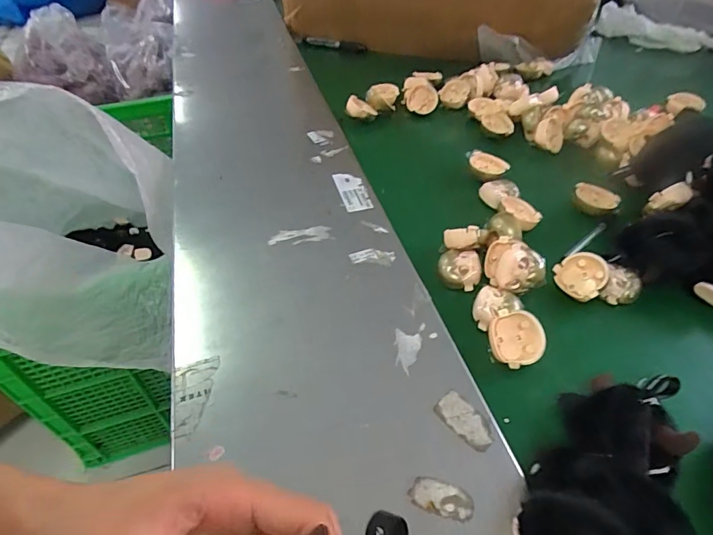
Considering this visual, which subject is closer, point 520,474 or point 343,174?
point 520,474

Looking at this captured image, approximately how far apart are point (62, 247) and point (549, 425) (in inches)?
25.74

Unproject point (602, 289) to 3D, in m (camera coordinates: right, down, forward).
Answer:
(0.241, 0.022, 0.442)

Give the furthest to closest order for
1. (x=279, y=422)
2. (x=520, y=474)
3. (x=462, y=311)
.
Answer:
(x=462, y=311)
(x=279, y=422)
(x=520, y=474)

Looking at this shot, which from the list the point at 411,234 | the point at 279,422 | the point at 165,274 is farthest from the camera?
the point at 165,274

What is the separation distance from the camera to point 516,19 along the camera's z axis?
0.807m

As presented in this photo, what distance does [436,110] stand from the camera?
2.396 ft

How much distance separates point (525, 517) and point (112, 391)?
2.677 ft

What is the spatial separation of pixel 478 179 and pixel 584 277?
19.0cm

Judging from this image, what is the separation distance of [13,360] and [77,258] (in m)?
0.236

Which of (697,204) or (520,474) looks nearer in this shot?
(520,474)

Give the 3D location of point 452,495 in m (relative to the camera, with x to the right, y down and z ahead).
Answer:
(0.065, 0.156, 0.308)

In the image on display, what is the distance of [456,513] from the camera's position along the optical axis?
302mm

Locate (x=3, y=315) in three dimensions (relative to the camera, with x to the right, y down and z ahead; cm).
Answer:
(-42.9, 5.9, 54.9)

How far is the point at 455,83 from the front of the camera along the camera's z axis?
2.466ft

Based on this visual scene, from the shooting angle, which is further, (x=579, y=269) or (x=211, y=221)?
(x=211, y=221)

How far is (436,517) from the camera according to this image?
0.301 m

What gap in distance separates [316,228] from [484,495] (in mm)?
310

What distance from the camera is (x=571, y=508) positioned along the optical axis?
10.30 inches

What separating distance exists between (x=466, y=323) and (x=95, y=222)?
716 millimetres

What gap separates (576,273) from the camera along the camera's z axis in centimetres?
46.1

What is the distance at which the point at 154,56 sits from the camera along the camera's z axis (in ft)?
4.277

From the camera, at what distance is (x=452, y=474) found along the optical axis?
31.7cm
